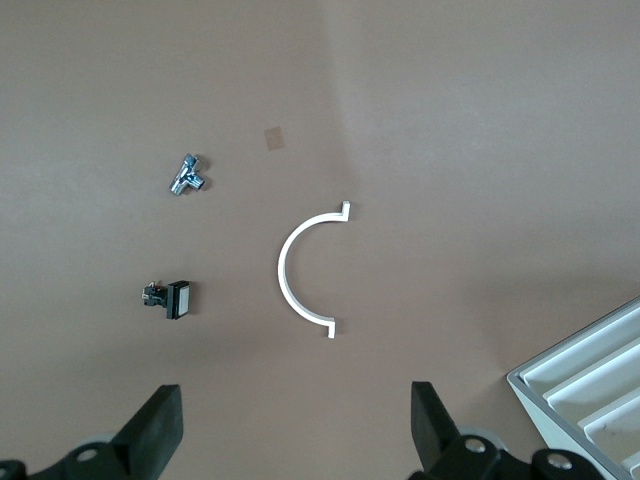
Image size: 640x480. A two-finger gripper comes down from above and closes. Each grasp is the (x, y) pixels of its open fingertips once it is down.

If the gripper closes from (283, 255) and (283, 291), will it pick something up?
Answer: No

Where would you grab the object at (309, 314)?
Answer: [[272, 261], [292, 263]]

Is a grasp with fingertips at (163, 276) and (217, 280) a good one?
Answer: No

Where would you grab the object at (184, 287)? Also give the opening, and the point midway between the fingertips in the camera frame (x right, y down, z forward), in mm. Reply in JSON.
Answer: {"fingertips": [[175, 322], [177, 272]], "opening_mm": 74, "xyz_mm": [-213, 78, 562]}

